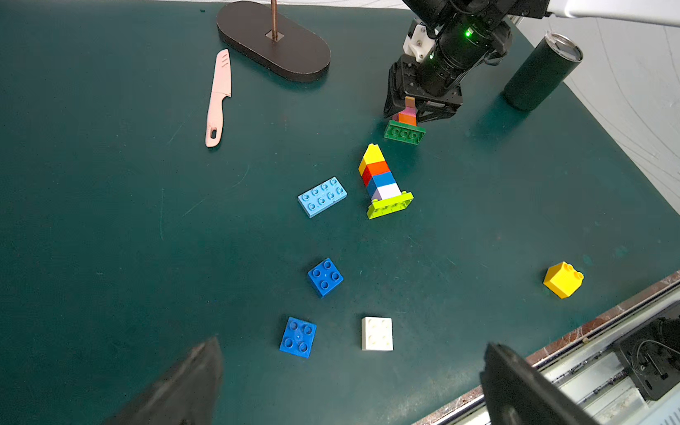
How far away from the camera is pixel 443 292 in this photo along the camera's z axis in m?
0.37

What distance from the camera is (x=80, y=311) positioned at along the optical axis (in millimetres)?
296

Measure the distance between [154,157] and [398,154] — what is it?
0.35 metres

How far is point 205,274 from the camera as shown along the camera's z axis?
33.0 cm

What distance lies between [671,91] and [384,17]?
594 mm

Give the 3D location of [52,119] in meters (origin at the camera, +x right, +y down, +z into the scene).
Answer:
(-0.377, -0.115, 0.379)

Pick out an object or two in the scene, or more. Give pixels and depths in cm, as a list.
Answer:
- light-blue brick (322, 196): 38.9 cm

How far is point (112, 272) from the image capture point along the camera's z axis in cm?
31.6

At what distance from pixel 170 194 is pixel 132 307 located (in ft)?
0.42

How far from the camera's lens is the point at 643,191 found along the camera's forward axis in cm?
52.6

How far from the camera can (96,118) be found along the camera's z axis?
38.9 centimetres

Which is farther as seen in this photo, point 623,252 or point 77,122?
point 623,252

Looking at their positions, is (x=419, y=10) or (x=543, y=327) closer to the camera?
(x=419, y=10)

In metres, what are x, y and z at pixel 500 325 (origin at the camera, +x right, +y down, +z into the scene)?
(0.214, 0.140, 0.362)

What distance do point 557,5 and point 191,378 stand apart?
337 millimetres

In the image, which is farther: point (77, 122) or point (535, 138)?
point (535, 138)

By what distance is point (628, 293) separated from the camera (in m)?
0.42

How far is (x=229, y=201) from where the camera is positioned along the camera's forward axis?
37.2 cm
